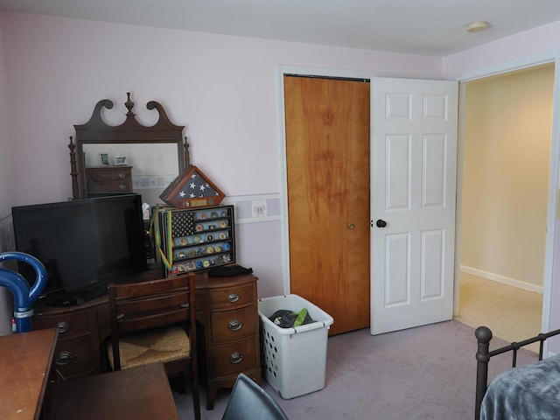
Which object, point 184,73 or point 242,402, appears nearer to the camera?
point 242,402

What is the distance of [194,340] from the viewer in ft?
6.79

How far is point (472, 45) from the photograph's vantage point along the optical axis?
3135mm

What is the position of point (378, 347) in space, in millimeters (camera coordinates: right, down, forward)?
(743, 1040, 3033)

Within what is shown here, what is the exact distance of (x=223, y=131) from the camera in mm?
2754

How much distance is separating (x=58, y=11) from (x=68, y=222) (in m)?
1.19

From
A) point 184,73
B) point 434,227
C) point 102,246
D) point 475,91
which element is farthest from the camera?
point 475,91

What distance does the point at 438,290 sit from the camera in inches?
135

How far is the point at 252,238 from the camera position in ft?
9.59

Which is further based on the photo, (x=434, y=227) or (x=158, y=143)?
(x=434, y=227)

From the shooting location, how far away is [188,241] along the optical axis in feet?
8.29

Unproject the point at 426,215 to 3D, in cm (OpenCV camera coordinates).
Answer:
(120, 5, 330)

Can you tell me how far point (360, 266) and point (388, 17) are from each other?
6.06ft

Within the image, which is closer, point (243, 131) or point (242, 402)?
point (242, 402)

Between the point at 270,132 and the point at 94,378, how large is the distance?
1.97m

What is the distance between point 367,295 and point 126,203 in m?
2.08

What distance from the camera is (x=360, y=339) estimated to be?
3.20 metres

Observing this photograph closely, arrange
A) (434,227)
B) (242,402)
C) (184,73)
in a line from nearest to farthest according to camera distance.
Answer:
(242,402) < (184,73) < (434,227)

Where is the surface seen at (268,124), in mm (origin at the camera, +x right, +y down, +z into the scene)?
(-85, -613, 2889)

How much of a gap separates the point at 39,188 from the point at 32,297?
3.81ft

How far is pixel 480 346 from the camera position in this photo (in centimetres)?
156

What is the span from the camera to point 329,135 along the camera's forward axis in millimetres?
3076

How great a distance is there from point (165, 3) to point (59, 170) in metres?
1.13
